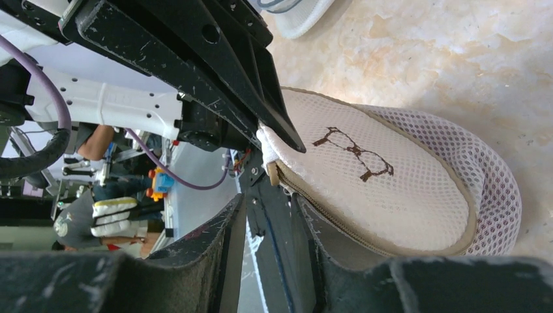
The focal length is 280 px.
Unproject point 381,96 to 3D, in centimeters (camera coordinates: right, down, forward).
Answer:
(12.3, -7.3, 32.9)

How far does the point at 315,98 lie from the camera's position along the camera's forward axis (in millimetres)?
220

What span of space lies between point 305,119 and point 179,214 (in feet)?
2.42

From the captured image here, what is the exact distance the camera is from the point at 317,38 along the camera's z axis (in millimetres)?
443

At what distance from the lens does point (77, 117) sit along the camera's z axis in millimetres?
396

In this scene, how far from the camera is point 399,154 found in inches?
7.69

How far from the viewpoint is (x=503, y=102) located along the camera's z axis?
230 mm

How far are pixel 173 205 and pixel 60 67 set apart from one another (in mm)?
467

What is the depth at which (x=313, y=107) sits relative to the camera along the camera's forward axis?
0.21m

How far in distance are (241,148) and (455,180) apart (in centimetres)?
39.8

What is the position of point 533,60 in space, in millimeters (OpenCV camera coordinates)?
(201, -76, 219)

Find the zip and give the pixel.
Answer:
(341, 227)

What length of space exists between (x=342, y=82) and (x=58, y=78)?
38.9cm

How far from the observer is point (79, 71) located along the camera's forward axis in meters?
0.65

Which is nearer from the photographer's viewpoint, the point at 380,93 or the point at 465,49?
the point at 465,49

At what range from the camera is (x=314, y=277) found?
0.07 metres

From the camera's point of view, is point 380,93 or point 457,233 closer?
point 457,233

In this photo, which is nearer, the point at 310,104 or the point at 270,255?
the point at 310,104
